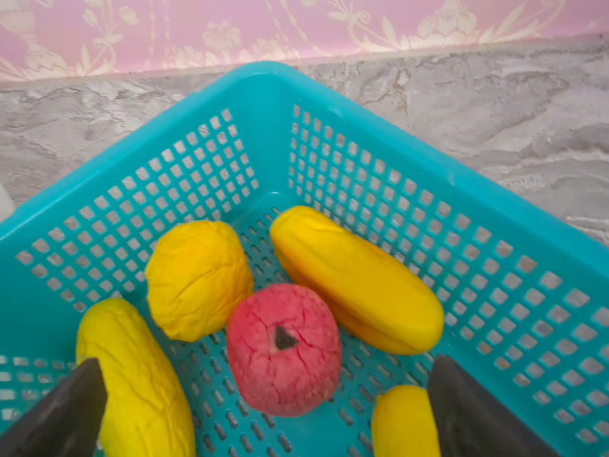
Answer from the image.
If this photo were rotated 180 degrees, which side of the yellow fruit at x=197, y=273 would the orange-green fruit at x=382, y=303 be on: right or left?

Left

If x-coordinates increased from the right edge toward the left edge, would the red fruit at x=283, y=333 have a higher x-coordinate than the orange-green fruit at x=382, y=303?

Yes

